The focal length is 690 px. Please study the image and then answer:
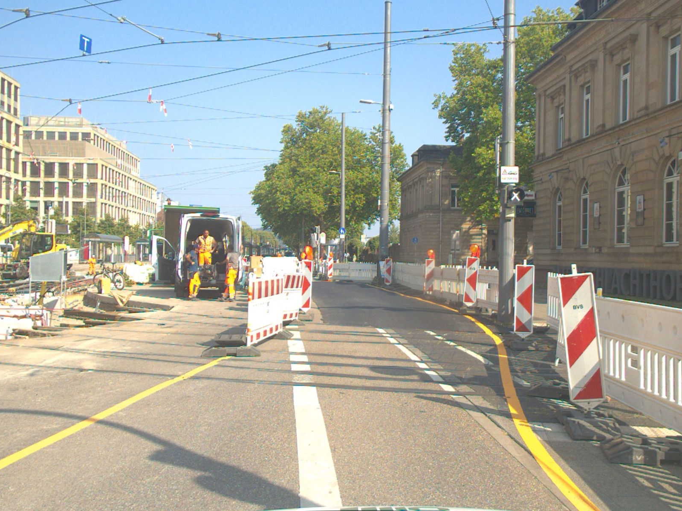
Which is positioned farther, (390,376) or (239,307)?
(239,307)

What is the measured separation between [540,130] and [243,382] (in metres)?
30.7

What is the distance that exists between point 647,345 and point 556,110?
29.4 m

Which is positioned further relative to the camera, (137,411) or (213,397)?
(213,397)

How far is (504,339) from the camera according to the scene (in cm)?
1186

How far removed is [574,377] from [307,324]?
861 centimetres

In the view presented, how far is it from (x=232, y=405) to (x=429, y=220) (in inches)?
2251

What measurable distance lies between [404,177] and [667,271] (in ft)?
181

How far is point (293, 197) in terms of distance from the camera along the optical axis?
76.4 meters

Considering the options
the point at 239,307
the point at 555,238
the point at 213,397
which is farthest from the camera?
the point at 555,238

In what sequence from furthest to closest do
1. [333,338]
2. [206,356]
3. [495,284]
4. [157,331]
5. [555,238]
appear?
[555,238] > [495,284] > [157,331] > [333,338] > [206,356]

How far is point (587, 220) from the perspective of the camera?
2852cm

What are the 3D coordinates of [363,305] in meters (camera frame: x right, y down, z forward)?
(0.59, 1.25, 18.08)

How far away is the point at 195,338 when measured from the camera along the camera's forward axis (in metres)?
11.5

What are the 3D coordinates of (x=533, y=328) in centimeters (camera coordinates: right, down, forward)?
(308, 111, 1099)

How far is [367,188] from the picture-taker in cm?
7937

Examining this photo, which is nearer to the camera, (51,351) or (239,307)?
(51,351)

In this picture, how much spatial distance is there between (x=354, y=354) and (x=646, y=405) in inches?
184

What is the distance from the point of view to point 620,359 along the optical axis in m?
6.44

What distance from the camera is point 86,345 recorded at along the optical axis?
35.0ft

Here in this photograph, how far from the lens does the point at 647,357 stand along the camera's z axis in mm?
5866

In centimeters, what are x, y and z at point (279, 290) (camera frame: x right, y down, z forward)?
(-104, 57, 1177)

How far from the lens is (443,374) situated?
8425 mm
